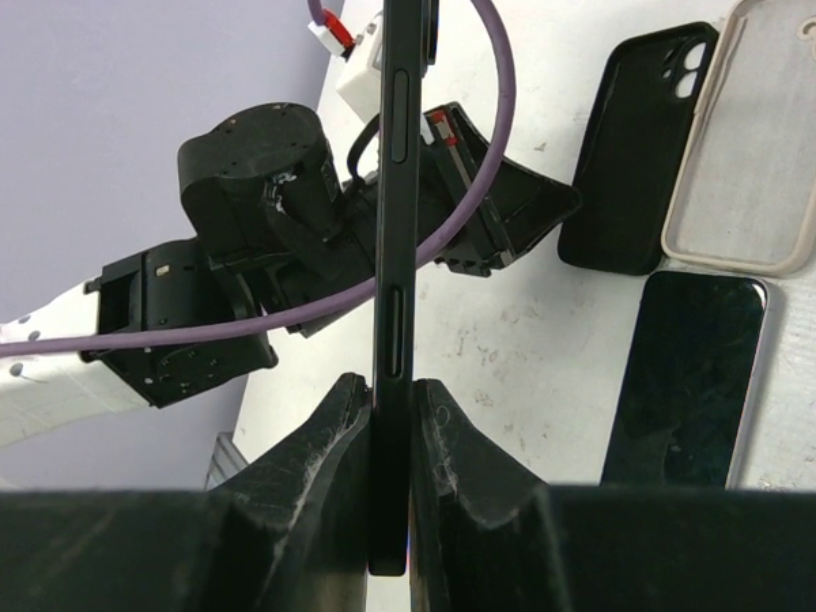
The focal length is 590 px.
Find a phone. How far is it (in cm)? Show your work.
Location: (701, 325)
Endpoints: (626, 371), (753, 395)
Apparent size = sqrt((753 - 626)^2 + (395 - 371)^2) = 129 px
Real size: about 6.8 cm
Distance = focal length * real size / apparent size = 590 * 6.8 / 129 = 31.1 cm
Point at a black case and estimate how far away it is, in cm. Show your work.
Location: (641, 116)
Endpoints: (604, 270), (665, 30)
Apparent size = sqrt((665 - 604)^2 + (270 - 30)^2) = 248 px
Real size: about 15.5 cm
Distance = focal length * real size / apparent size = 590 * 15.5 / 248 = 36.9 cm
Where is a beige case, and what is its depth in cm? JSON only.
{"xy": [785, 74], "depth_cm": 30.3}
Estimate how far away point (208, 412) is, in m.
0.86
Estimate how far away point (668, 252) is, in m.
0.33
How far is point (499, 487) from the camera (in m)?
0.08
